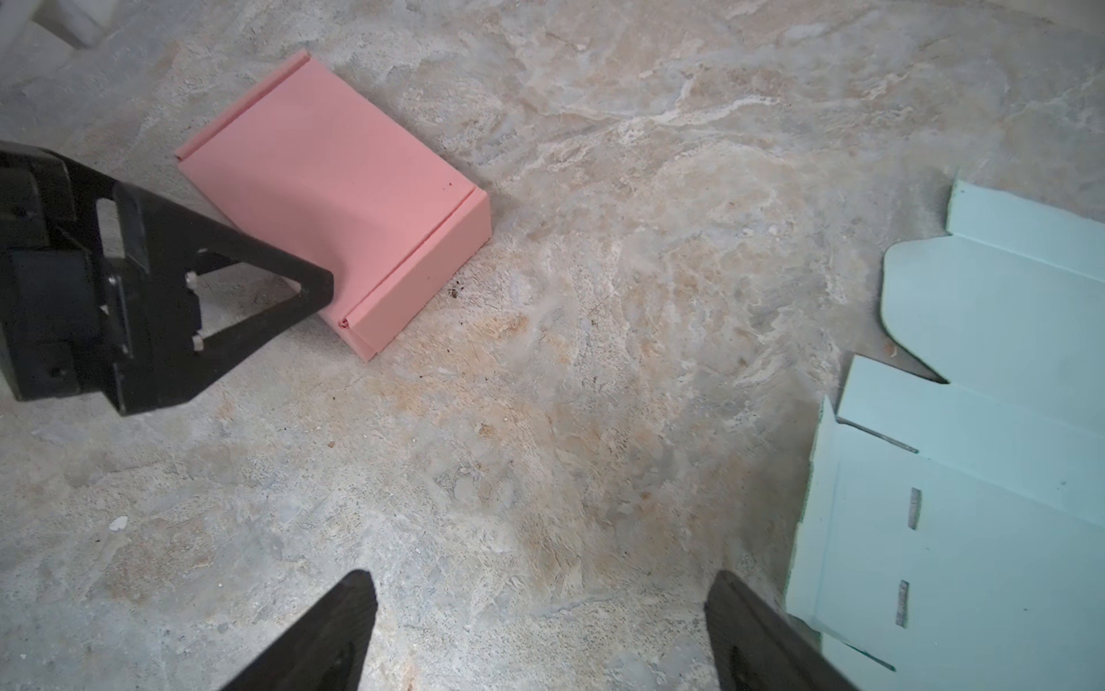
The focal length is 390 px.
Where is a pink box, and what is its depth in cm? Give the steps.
Location: (312, 171)
Edges: (245, 94), (438, 290)
Size in the image = sqrt((438 - 245)**2 + (290 - 94)**2) = 275 px
Physical size ~ 15.8 cm
Distance from the camera = focal length * physical size / size in the image = 390 * 15.8 / 275 = 22.4 cm
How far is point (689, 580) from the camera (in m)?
0.199
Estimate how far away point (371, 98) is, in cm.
28.9
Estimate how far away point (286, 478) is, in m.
0.216
